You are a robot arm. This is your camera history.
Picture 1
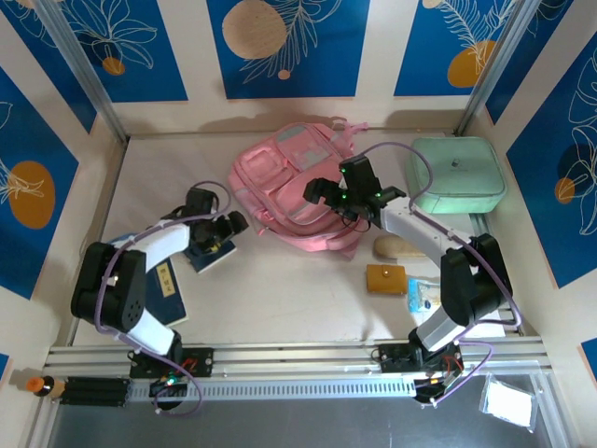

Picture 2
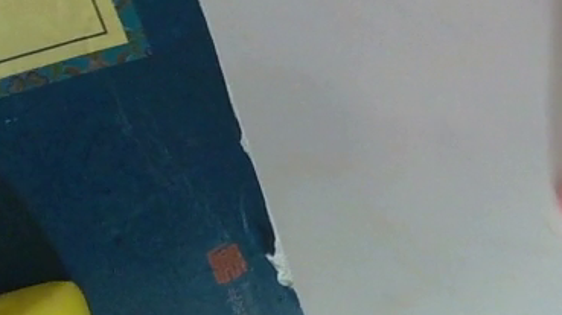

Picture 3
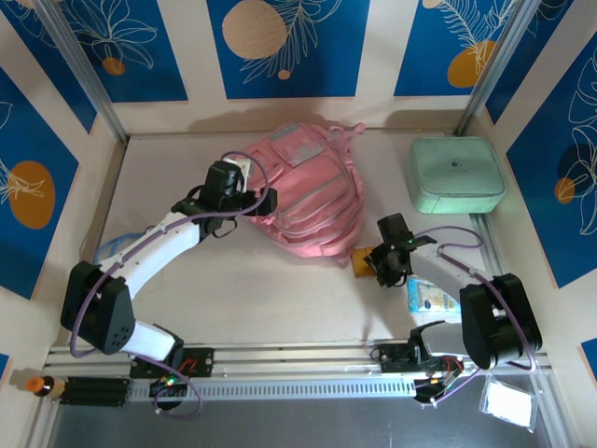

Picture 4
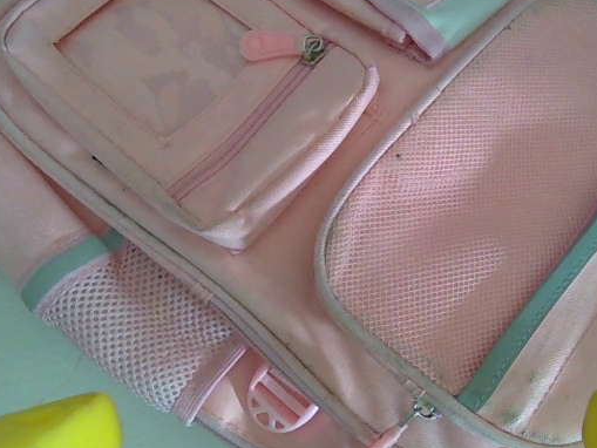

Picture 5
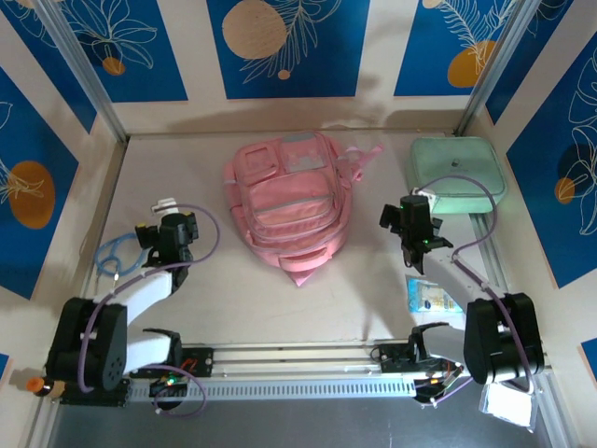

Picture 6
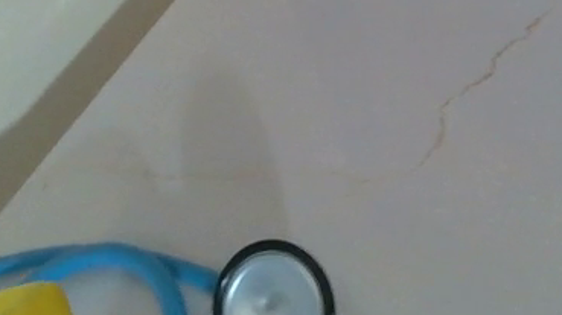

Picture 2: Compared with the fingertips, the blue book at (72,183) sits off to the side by 4.9 cm to the left.
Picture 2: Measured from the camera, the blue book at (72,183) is 9.7 cm away.
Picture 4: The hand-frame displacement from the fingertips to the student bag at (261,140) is 3.7 cm to the left, 2.7 cm up and 12.7 cm forward.
